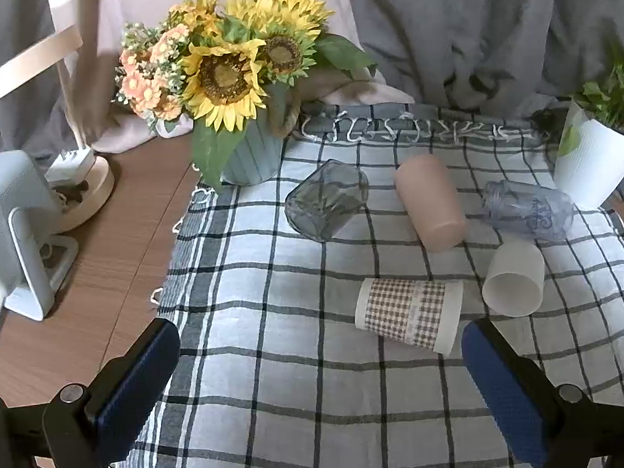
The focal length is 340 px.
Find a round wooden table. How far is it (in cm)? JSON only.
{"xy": [62, 336], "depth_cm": 32.4}
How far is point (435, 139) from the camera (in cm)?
56.3
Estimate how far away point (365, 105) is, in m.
0.578
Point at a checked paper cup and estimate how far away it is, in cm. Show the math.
Location: (409, 315)
Edges: (403, 343), (413, 280)
Size in the image = sqrt((413 - 403)^2 + (343 - 280)^2) = 64 px
True size ≈ 5.8 cm
Distance from the camera = focal length * true size / size in the image = 340 * 5.8 / 64 = 30.8 cm
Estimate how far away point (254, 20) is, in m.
0.318
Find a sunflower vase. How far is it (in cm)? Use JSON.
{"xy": [249, 157], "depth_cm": 45.5}
